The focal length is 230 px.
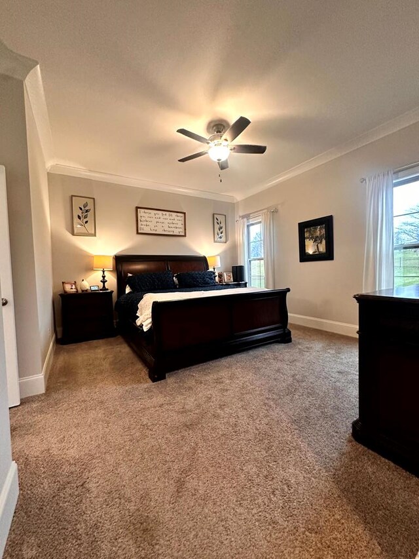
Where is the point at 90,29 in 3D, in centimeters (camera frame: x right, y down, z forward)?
(-89, -185, 171)

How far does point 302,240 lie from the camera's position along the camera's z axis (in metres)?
4.22

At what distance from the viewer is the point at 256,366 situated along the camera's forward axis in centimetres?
257

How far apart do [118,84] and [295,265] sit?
3.72 metres

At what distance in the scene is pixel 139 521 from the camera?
1006mm

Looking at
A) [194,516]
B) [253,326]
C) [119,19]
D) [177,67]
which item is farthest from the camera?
[253,326]

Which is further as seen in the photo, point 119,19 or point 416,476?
point 119,19

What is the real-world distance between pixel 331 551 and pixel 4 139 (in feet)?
10.9

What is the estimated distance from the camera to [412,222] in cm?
295

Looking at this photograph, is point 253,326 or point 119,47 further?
point 253,326

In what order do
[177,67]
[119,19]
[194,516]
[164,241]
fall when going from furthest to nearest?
[164,241], [177,67], [119,19], [194,516]

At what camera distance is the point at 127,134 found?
302 cm

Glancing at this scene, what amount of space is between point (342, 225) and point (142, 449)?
3.85 metres

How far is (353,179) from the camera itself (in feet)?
11.4

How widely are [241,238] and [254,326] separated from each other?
3000 mm

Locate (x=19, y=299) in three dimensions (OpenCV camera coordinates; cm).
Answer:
(-169, 18, 206)

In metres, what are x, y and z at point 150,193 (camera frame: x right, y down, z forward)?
(-1.23, -1.78, 4.78)

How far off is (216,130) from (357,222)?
2415 millimetres

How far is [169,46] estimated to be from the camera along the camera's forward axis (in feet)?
6.04

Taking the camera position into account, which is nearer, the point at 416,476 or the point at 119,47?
the point at 416,476

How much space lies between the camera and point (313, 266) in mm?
4098

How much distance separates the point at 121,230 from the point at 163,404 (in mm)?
3526

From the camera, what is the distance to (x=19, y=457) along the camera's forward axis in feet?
4.51
